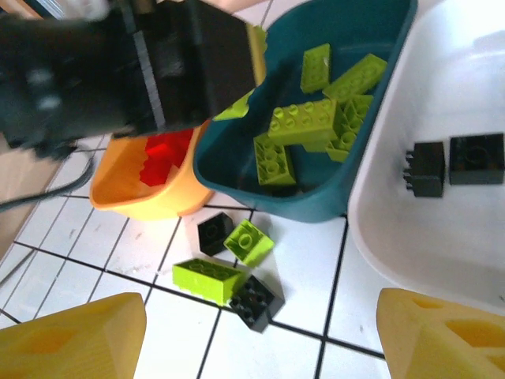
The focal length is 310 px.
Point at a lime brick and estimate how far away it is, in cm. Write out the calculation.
Position in the image: (248, 242)
Edge pixels: (233, 230), (264, 257)
Size in the image = √((264 − 233)² + (257 − 230)²) = 41 px
Physical size ≈ 3.7 cm
Distance from the camera = focal length × physical size ÷ size in the image = 310 × 3.7 ÷ 41 = 28.0 cm
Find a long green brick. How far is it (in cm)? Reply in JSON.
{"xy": [364, 75], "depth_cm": 31.8}
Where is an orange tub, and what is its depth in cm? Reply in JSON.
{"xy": [118, 189], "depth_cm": 41.2}
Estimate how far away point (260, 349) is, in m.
0.249
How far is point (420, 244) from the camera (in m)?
0.225
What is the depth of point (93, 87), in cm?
13.5
